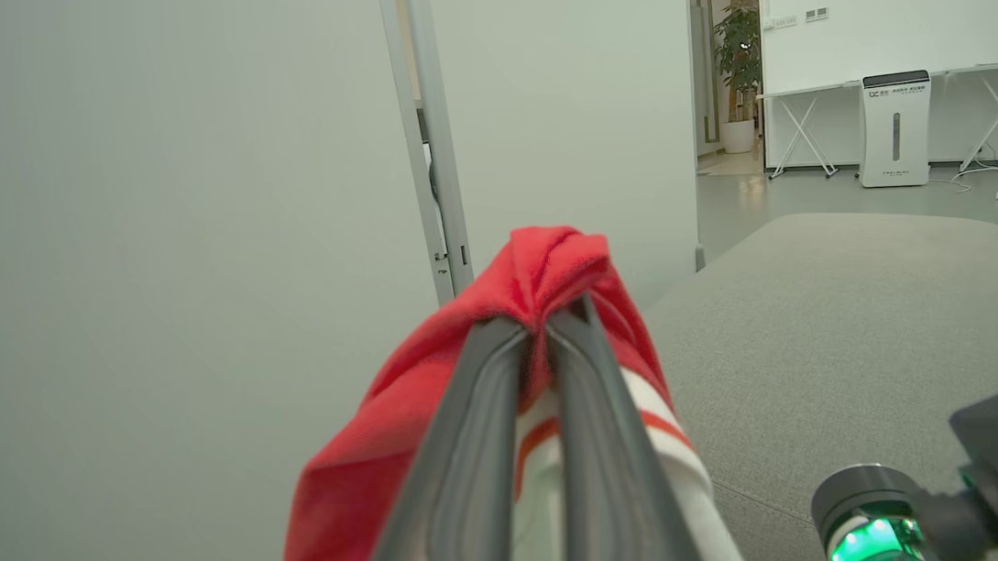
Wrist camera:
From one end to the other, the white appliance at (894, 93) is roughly 0.70 m.
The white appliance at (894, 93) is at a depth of 2.69 m.
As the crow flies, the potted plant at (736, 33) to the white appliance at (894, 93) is 1.86 m.
